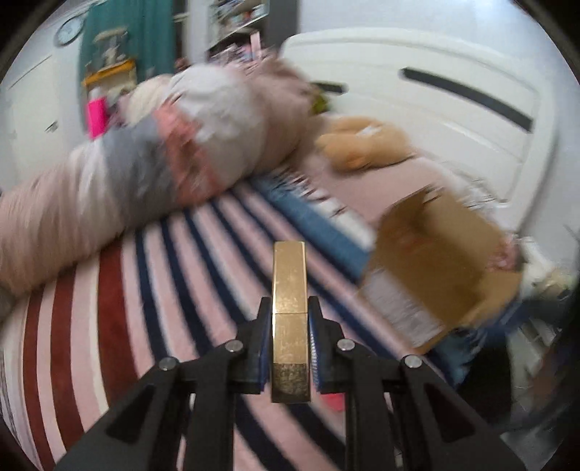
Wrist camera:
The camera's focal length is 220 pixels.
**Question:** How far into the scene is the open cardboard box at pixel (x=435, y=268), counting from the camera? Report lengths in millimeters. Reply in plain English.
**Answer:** Relative to the camera, the open cardboard box at pixel (x=435, y=268) sits at a depth of 187 millimeters.

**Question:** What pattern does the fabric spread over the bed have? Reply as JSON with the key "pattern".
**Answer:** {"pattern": "stripes"}

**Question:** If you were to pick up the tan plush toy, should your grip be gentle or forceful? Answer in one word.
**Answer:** Gentle

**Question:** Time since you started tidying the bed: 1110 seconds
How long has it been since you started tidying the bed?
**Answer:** It has been 1110 seconds since I started tidying the bed.

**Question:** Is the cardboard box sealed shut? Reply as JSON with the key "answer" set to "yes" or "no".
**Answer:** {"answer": "no"}

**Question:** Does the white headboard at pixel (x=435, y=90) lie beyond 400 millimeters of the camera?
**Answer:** yes

